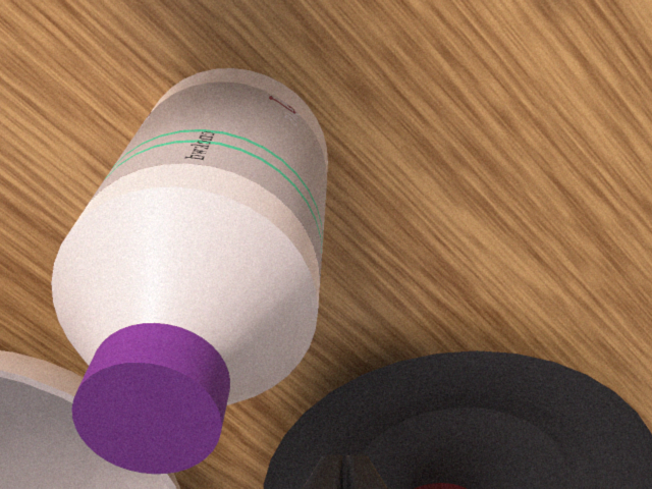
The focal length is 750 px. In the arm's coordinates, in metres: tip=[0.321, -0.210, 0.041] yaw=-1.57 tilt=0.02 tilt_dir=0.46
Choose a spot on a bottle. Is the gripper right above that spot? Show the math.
Bottle: at (195, 268)
Spot straight below the gripper: (347, 174)
Gap right in the picture ≈ -0.033 m
Gap up in the picture ≈ 0.026 m, ignoring height (the point only appears below the landing spot because of the viewpoint)
Picture right, in the arm's axes = (cos(yaw), sin(yaw)) = (cos(-1.57), sin(-1.57)) = (0.001, -1.000)
Picture up, in the arm's axes = (-sin(yaw), cos(yaw)) = (1.000, 0.001)
Move = gap right × picture right + gap up × picture up = -0.033 × (0.001, -1.000) + 0.026 × (1.000, 0.001) = (0.026, 0.033) m
New position = tip + move = (0.321, -0.210) + (0.026, 0.033) = (0.347, -0.177) m
Length of the move = √(0.026² + 0.033²) = 0.042 m
Lined up (within 0.02 m)? 0.042 ≥ 0.02, so no
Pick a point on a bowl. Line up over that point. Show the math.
Bowl: at (4, 426)
Spot straight below the gripper: (347, 174)
Gap right in the picture ≈ -0.149 m
Gap up in the picture ≈ -0.119 m
Picture right, in the arm's axes = (cos(yaw), sin(yaw)) = (cos(-1.57), sin(-1.57)) = (0.001, -1.000)
Picture up, in the arm's axes = (-sin(yaw), cos(yaw)) = (1.000, 0.001)
Move = gap right × picture right + gap up × picture up = -0.149 × (0.001, -1.000) + (-0.119) × (1.000, 0.001) = (-0.119, 0.149) m
New position = tip + move = (0.321, -0.210) + (-0.119, 0.149) = (0.202, -0.061) m
Length of the move = √((-0.119)² + 0.149²) = 0.191 m
Already lined up (within 0.02 m)? 0.191 ≥ 0.02, so no
